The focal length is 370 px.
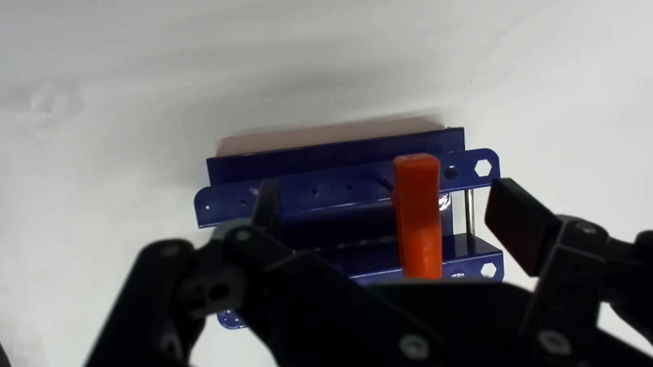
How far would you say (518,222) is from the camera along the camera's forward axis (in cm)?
13.8

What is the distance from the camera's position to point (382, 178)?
244 mm

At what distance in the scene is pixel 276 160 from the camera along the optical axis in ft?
0.90

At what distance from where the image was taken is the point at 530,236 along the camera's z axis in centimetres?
13.1

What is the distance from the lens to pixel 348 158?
0.28 m

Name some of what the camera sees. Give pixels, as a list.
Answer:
- holder [306, 170]
- handle [420, 218]

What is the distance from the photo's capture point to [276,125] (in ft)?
0.97

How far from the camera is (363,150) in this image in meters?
0.28
